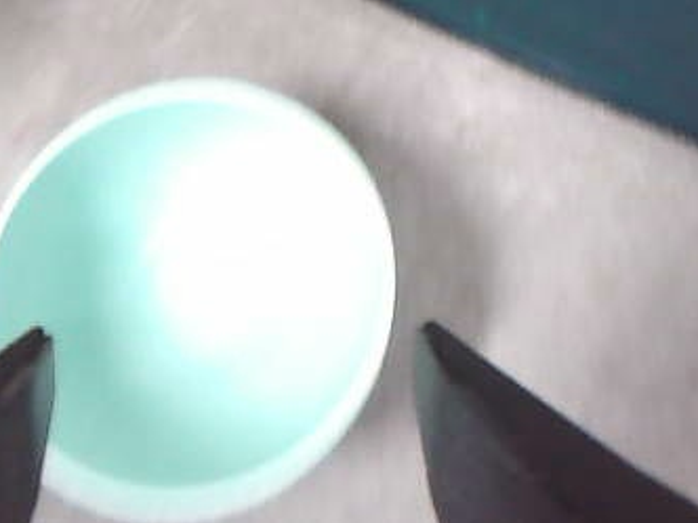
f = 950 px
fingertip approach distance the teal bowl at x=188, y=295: 0.171 meters
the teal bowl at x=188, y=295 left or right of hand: left
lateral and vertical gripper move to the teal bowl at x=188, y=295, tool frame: 0.015 meters to the left, 0.094 meters down
